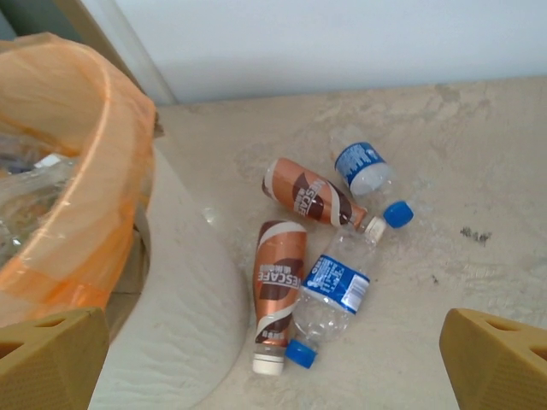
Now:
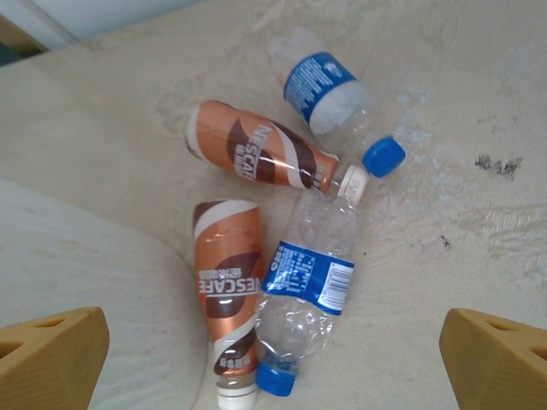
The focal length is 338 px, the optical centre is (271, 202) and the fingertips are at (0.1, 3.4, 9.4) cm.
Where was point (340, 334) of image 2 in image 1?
[351, 334]
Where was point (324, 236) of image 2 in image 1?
[352, 256]
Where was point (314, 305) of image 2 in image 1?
[338, 303]
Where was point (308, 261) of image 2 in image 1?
[339, 270]
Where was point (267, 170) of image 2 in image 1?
[316, 210]
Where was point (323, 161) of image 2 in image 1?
[357, 210]
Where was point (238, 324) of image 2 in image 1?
[281, 307]
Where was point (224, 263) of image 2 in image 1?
[280, 262]
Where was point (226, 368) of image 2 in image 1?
[266, 338]
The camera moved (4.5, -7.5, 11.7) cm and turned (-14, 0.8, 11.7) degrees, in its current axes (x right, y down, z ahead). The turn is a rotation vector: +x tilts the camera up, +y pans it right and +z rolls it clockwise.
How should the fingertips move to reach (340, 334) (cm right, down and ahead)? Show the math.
Match in image 1: (351, 334)
Lens distortion: small
With the camera's turn undone = (351, 334) rotated by (14, -0.8, -11.7) degrees = (357, 229)
Shift in y = 229 − 334 = -105 px
Pixels from centre = 229 − 202 = 27 px
Depth = (focal length × move down − pixels from centre × move ahead) / shift = (338 × (-7.5) − 27 × 11.7) / (-105) = (-2535 − 315.9) / (-105) = -2850.9 / (-105) = 27.2 cm
Right of the camera = (x − centre x) × depth / focal length = (340 − 271) × 27.2 / 338 = 5.6 cm
Down from the camera = (y − centre y) × depth / focal length = (334 − 202) × 27.2 / 338 = 10.6 cm
Offset = (right, down, depth) − fingertips = (5.6, 10.6, 27.2) − (0.1, 3.4, 9.4) = (5.5, 7.2, 17.8) cm
Between the fingers? no
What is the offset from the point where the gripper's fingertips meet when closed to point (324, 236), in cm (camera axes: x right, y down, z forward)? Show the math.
Match in image 1: (352, 256)
Lens distortion: small
With the camera's turn undone = (352, 256) rotated by (14, -0.8, -11.7) degrees = (348, 156)
Shift in y = 156 − 236 = -80 px
Pixels from centre = 156 − 202 = -46 px
Depth = (focal length × move down − pixels from centre × move ahead) / shift = (338 × (-7.5) − (-46) × 11.7) / (-80) = (-2535 − (-538.2)) / (-80) = -1996.8 / (-80) = 25.0 cm
Right of the camera = (x − centre x) × depth / focal length = (324 − 271) × 25.0 / 338 = 3.9 cm
Down from the camera = (y − centre y) × depth / focal length = (236 − 202) × 25.0 / 338 = 2.5 cm
Offset = (right, down, depth) − fingertips = (3.9, 2.5, 25.0) − (0.1, 3.4, 9.4) = (3.8, -0.9, 15.6) cm
Between the fingers? no
